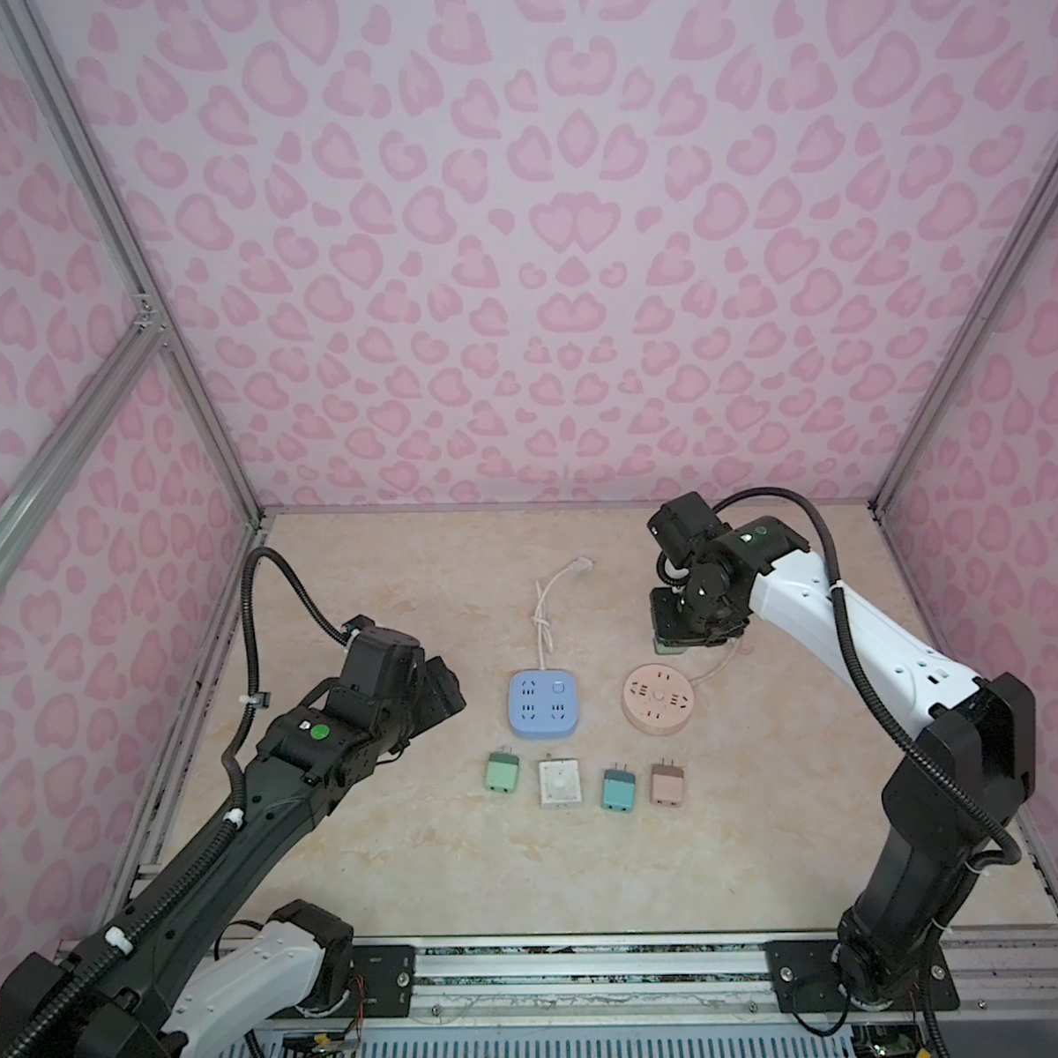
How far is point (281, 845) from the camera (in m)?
0.501
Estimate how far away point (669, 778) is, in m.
0.884
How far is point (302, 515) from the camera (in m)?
1.232
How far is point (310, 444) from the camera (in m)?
1.160
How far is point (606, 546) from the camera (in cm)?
117.5
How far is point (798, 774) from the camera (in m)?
0.912
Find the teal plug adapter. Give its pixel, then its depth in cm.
(618, 792), 87.2 cm
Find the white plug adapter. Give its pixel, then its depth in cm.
(562, 784), 87.1 cm
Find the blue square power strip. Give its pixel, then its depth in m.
(545, 704), 0.939 m
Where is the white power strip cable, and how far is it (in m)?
(581, 563), 1.115 m
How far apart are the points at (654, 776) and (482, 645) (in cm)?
32.9
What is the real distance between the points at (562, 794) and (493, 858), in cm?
11.8
